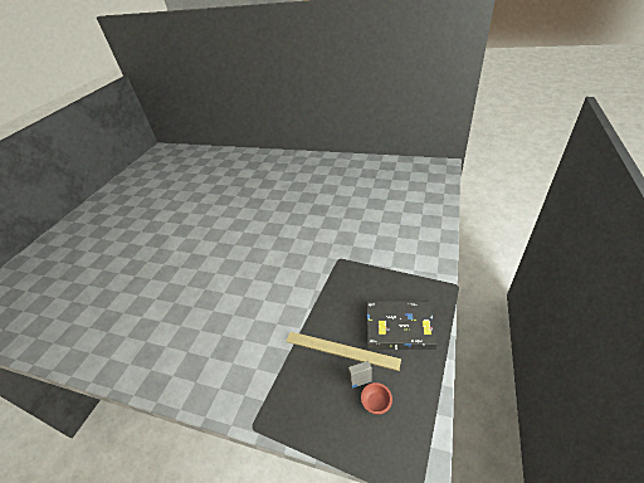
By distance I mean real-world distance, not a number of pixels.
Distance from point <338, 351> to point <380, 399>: 120mm
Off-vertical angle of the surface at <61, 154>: 0 degrees
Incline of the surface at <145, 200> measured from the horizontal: 0 degrees
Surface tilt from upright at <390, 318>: 90 degrees
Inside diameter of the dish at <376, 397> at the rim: 46mm
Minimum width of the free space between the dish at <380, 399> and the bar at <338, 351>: 42mm
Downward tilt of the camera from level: 43 degrees
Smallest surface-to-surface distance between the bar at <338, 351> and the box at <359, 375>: 21mm
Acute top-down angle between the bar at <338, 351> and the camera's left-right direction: 19 degrees
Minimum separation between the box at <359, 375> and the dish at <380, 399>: 10mm
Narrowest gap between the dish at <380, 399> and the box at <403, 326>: 77mm
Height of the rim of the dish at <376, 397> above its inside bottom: 15mm
